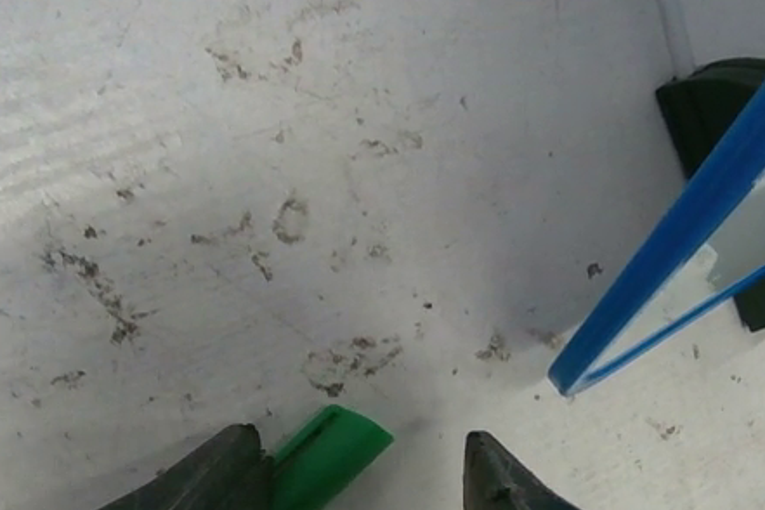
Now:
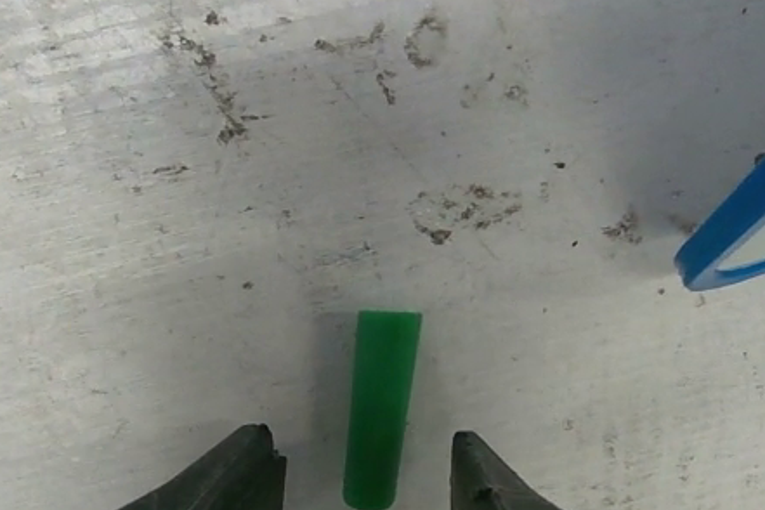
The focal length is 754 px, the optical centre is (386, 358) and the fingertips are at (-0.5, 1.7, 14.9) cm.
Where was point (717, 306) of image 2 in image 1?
[585, 399]
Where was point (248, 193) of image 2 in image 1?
[148, 385]
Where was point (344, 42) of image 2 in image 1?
[217, 233]
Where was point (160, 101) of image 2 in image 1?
[49, 315]
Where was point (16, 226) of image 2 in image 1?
out of view
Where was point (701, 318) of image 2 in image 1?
[575, 413]
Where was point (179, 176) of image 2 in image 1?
[77, 381]
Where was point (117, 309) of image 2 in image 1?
out of view
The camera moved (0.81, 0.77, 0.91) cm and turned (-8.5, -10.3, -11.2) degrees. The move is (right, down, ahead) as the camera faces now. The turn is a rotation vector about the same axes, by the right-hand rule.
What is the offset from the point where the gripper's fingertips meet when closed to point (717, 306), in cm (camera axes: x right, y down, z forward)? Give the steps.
Same point in image 1: (585, 399)
Lens distortion: small
Corrected for the turn = (585, 399) rotated by (8.5, 10.3, 11.2) degrees = (736, 341)
Disparity in y = 341 - 306 = 35 px
Pixels from centre = 341 - 358 = -17 px
Depth = (focal length * move down - pixels from centre * move ahead) / disparity = (754 * 0.77 - (-17) * 0.91) / 35 = (580.58 - (-15.47)) / 35 = 596.05 / 35 = 17.0 cm
Right of the camera = (x - centre x) * depth / focal length = (717 - 386) * 17.0 / 754 = 7.5 cm
Down from the camera = (y - centre y) * depth / focal length = (306 - 358) * 17.0 / 754 = -1.2 cm
Offset = (right, down, depth) - fingertips = (7.5, -1.2, 17.0) - (-0.5, 1.7, 14.9) = (8.0, -2.9, 2.1) cm
Would the fingertips close on that exact spot? no
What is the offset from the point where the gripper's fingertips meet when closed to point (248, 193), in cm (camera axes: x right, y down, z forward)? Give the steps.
Same point in image 1: (148, 385)
Lens distortion: small
Corrected for the turn = (148, 385) rotated by (8.5, 10.3, 11.2) degrees = (298, 242)
Disparity in x = 298 - 248 = 50 px
Pixels from centre = 298 - 386 = -88 px
Depth = (focal length * move right - pixels from centre * move ahead) / disparity = (754 * 0.81 - (-88) * 0.91) / 50 = (610.74 - (-80.08)) / 50 = 690.82 / 50 = 13.8 cm
Right of the camera = (x - centre x) * depth / focal length = (248 - 386) * 13.8 / 754 = -2.5 cm
Down from the camera = (y - centre y) * depth / focal length = (193 - 358) * 13.8 / 754 = -3.0 cm
Offset = (right, down, depth) - fingertips = (-2.5, -3.0, 13.8) - (-0.5, 1.7, 14.9) = (-2.0, -4.7, -1.1) cm
Would the fingertips close on that exact spot? no
